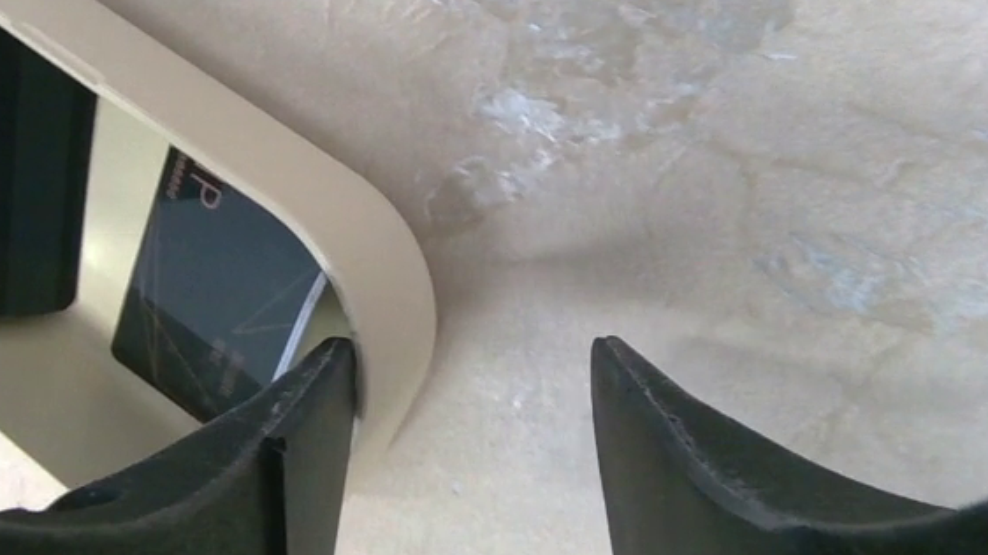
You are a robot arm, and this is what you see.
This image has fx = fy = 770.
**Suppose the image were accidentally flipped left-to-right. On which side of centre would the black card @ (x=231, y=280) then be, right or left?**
Right.

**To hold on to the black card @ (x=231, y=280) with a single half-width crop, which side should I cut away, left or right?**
Right.

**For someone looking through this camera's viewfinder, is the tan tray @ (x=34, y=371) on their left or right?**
Left.

